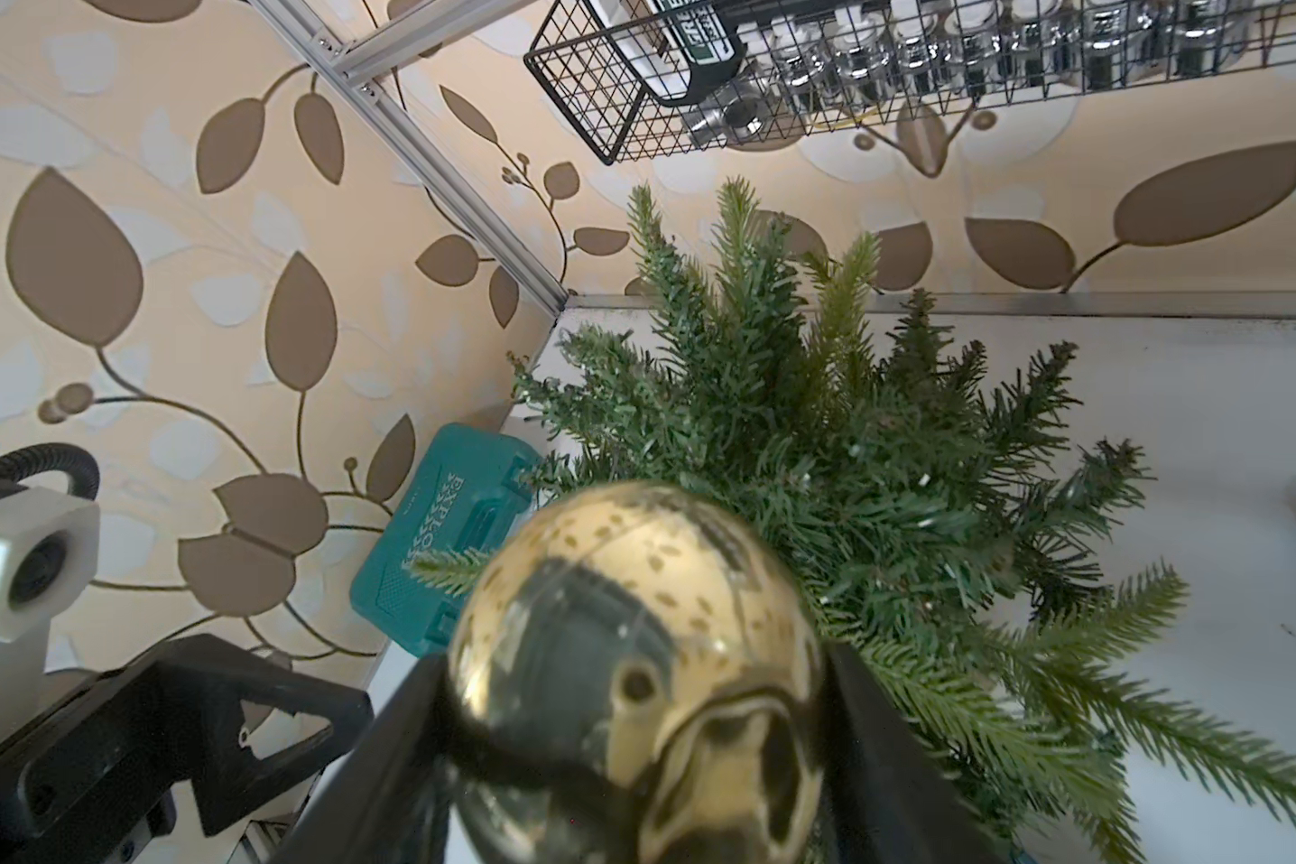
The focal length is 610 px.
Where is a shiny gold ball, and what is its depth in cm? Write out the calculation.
Pixel: (637, 651)
Endpoints: (450, 689), (820, 689)
Apparent size = 820 - 450 = 370 px
Actual size: about 5.4 cm
Depth = focal length * actual size / apparent size = 610 * 5.4 / 370 = 8.9 cm
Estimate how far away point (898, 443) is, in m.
0.202
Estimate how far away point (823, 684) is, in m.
0.089
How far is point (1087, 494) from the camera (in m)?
0.250
